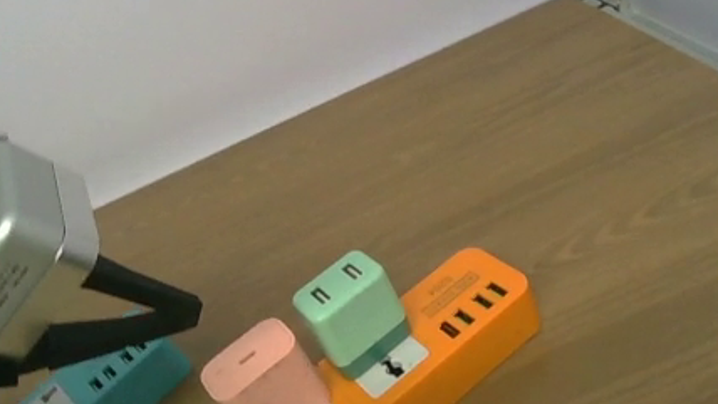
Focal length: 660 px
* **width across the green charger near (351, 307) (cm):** 4.0
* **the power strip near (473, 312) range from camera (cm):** 31.0
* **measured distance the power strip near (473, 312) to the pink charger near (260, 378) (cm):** 10.5
